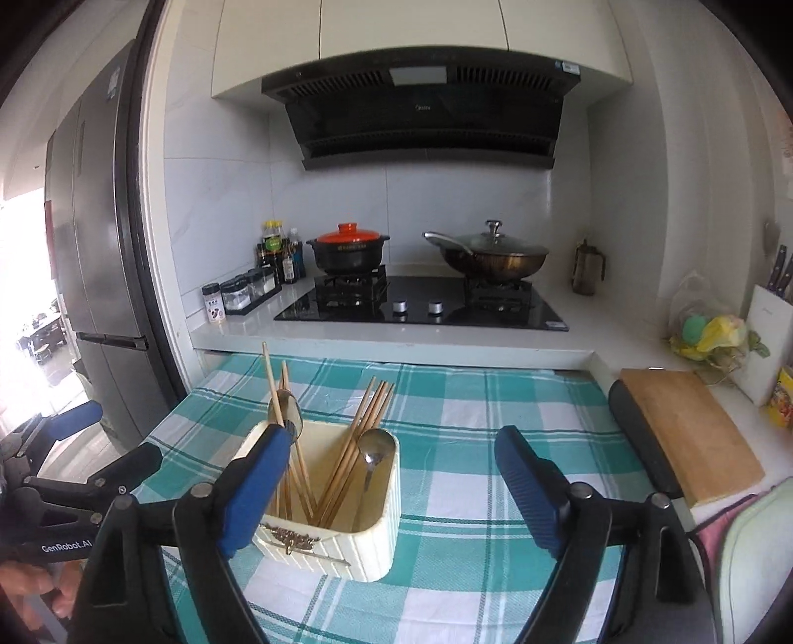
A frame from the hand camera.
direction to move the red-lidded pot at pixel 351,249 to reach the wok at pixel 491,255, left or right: right
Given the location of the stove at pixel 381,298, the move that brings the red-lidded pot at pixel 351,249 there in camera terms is 82 millimeters to the right, 128 millimeters down and 73 millimeters forward.
